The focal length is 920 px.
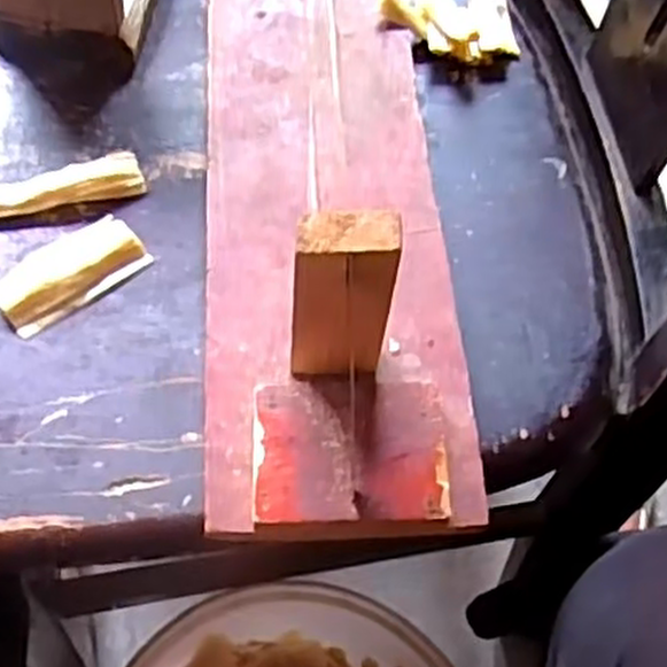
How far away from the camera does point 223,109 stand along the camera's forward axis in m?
0.502

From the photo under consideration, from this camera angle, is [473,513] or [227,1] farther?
[227,1]

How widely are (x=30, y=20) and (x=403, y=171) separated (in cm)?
23.3

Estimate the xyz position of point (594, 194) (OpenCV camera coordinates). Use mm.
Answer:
(143, -76, 510)

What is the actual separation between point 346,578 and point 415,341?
417mm

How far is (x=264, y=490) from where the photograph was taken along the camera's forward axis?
37.5cm

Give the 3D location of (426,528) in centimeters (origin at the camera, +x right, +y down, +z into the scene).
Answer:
(3.8, 8.0, 37.7)

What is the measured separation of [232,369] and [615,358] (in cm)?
19.0

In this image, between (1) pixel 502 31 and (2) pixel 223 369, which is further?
(1) pixel 502 31

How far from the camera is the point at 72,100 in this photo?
1.715ft

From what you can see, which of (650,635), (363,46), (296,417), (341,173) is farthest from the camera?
(363,46)

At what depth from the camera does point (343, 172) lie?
48.2 cm

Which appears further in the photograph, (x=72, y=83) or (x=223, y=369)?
(x=72, y=83)

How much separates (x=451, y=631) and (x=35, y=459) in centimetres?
47.6

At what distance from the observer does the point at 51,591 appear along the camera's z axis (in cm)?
53.0

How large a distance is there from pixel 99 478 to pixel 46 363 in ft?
0.220

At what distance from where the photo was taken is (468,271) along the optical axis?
47.1cm

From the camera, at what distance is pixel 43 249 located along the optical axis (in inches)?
18.10

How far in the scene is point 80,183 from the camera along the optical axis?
480 mm

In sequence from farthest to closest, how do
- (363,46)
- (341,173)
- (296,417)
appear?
(363,46), (341,173), (296,417)

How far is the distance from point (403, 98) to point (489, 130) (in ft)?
0.178

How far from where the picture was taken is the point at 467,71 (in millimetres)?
548

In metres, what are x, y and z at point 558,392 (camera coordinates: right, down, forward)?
(0.106, 0.028, 0.433)
